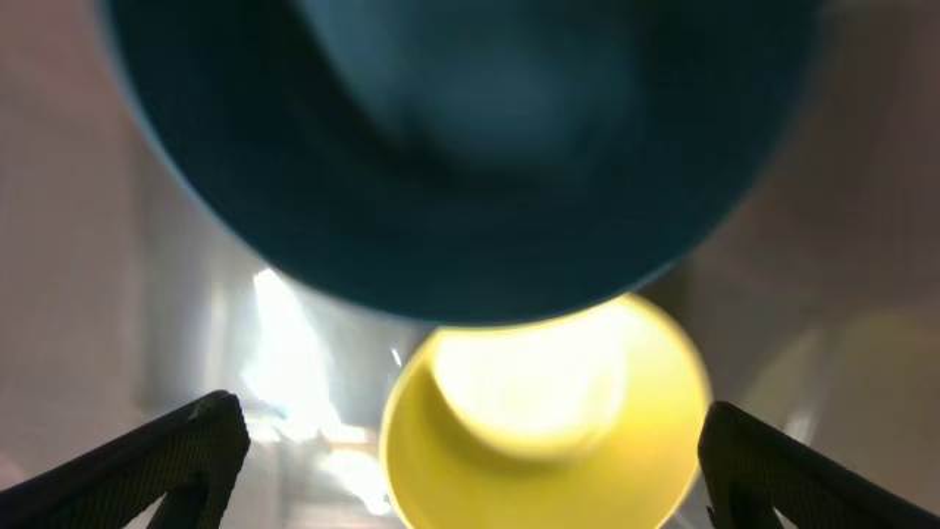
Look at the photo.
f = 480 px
[INFO] the yellow bowl located at column 536, row 501 distance along gripper axis: 7.7cm.
[INFO] Up/down (gripper camera) from the tool axis to the yellow cup: Down.
[INFO] EE-frame vertical error the yellow bowl located at column 536, row 501: Down 11.4cm.
[INFO] the yellow cup side-to-side offset relative to the gripper: Right 5.0cm.
[INFO] approach-axis distance from fingertips to the yellow cup: 9.2cm.
